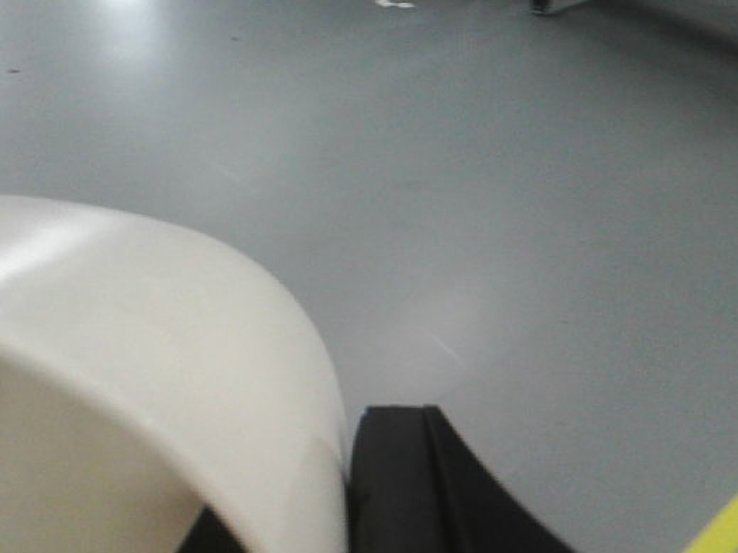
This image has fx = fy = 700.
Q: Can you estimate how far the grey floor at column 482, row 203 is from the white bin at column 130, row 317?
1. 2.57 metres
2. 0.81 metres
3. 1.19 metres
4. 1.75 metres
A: 4
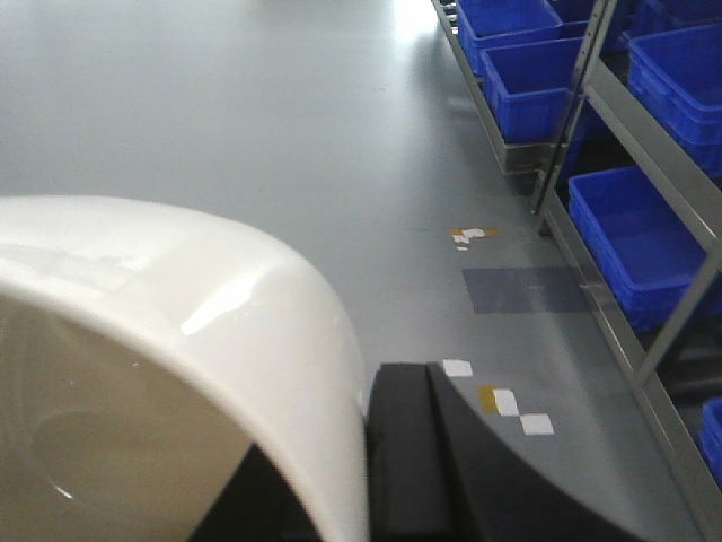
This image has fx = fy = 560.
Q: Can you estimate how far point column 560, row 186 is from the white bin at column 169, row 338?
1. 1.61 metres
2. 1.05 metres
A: 1
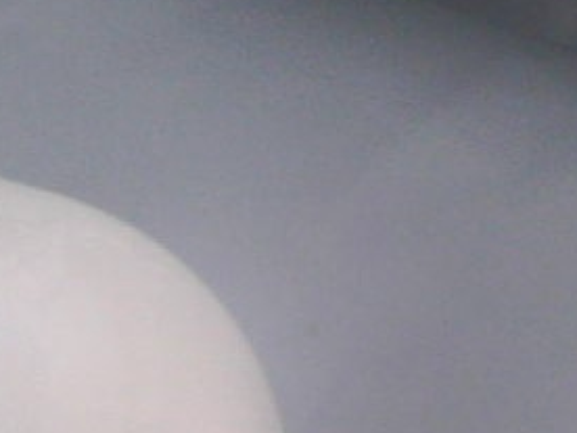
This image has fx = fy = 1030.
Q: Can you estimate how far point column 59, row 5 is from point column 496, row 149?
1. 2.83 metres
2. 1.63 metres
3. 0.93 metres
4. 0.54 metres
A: 3
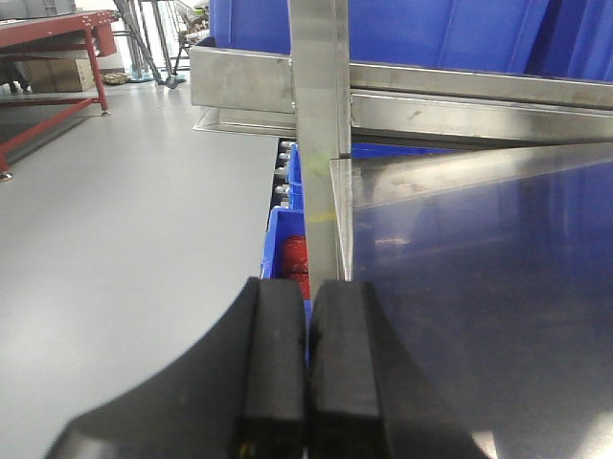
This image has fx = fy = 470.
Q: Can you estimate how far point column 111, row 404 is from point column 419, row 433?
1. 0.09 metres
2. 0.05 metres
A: 2
